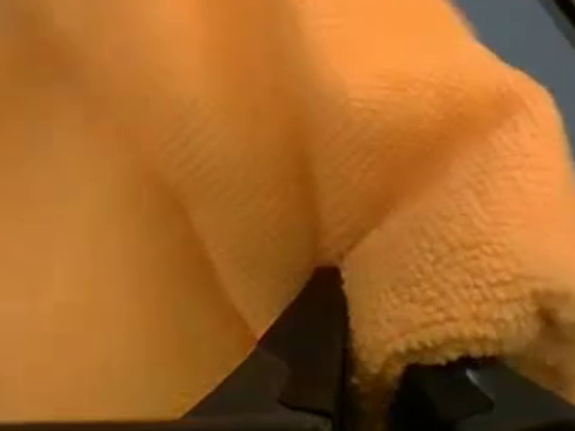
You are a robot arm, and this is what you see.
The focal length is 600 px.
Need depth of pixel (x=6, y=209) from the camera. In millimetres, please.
Depth: 125 millimetres.
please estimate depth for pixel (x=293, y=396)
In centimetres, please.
Its depth is about 6.3 centimetres.
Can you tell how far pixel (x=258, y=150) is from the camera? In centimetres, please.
Its depth is about 11.9 centimetres.
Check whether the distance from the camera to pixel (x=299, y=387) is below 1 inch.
No
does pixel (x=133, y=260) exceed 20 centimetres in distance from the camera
No
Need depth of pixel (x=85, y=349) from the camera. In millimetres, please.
About 118 millimetres.
